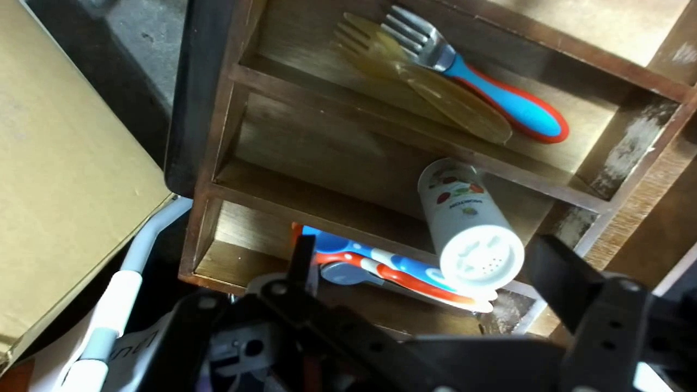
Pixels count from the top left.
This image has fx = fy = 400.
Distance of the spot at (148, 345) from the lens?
roughly 25.6 in
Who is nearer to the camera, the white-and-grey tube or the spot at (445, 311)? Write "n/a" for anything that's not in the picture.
the spot at (445, 311)
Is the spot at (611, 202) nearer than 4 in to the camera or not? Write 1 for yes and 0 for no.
0
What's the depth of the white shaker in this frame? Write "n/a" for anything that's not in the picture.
roughly 7.5 in
